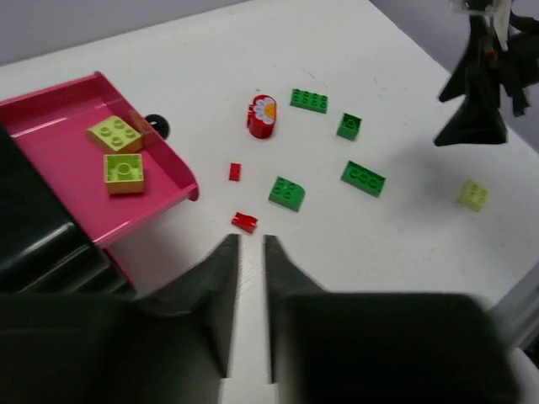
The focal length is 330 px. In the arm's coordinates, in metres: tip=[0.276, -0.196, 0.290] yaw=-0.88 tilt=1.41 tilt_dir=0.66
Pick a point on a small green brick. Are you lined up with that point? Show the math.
Small green brick: at (287, 194)
Where the gripper would land if lowered vertically: (220, 334)
Error right in the image: about 0.079 m
Error up in the image: about 0.184 m
Image right, in the arm's axes = (cos(yaw), sin(yaw)) = (cos(-0.88), sin(-0.88)) = (0.637, -0.771)
Image up, in the arm's axes = (-sin(yaw), cos(yaw)) = (0.771, 0.637)
Move = error right * image right + error up * image up = 0.079 * (0.637, -0.771) + 0.184 * (0.771, 0.637) = (0.192, 0.056) m
Target = tip + move = (0.276, -0.196) + (0.192, 0.056) = (0.468, -0.140) m
Distance to move = sqrt(0.192^2 + 0.056^2) = 0.200 m
Lined up (within 0.02 m)? 0.200 >= 0.02, so no
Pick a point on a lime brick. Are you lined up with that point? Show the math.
Lime brick: at (124, 172)
Where the gripper would land if lowered vertically: (220, 334)
Error right in the image: about -0.103 m
Error up in the image: about 0.115 m
Image right, in the arm's axes = (cos(yaw), sin(yaw)) = (cos(-0.88), sin(-0.88)) = (0.637, -0.771)
Image up, in the arm's axes = (-sin(yaw), cos(yaw)) = (0.771, 0.637)
Move = error right * image right + error up * image up = -0.103 * (0.637, -0.771) + 0.115 * (0.771, 0.637) = (0.023, 0.153) m
Target = tip + move = (0.276, -0.196) + (0.023, 0.153) = (0.299, -0.043) m
Distance to move = sqrt(0.023^2 + 0.153^2) = 0.155 m
Lined up (within 0.02 m)? 0.155 >= 0.02, so no
